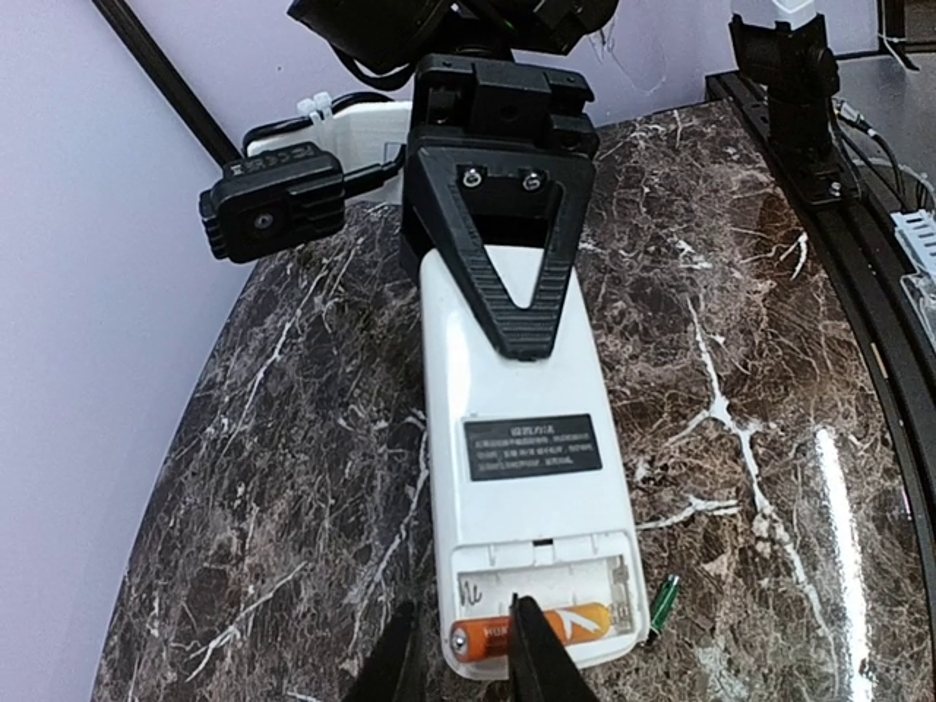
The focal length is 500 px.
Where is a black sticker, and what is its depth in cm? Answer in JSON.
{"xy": [547, 445], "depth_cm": 13.1}
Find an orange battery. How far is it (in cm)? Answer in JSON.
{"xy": [478, 639], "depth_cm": 10.0}
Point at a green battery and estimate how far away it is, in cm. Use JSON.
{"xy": [664, 600], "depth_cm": 23.7}
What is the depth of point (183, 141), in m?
0.668
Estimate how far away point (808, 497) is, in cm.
23.5
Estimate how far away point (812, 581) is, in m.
0.207
